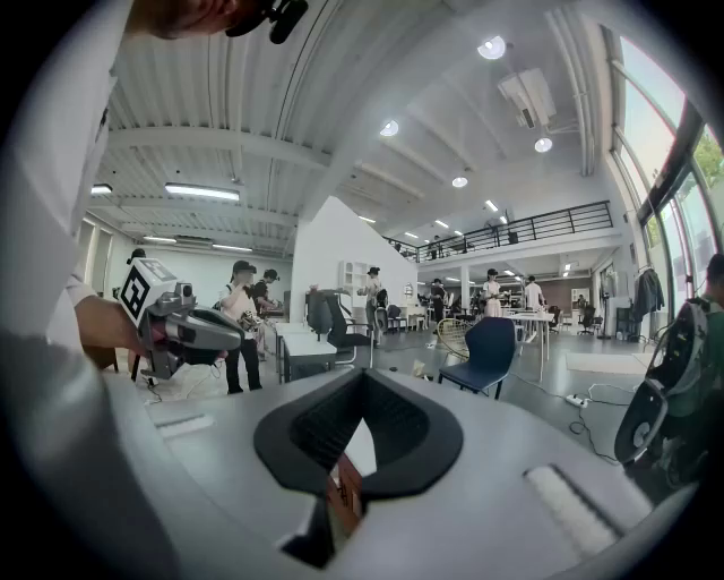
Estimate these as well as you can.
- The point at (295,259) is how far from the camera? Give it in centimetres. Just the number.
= 298.2
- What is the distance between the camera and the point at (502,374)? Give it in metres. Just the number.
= 0.949
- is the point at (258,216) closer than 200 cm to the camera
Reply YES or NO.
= NO
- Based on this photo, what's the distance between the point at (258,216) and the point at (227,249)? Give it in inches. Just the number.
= 107.2
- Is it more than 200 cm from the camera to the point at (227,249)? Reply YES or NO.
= YES
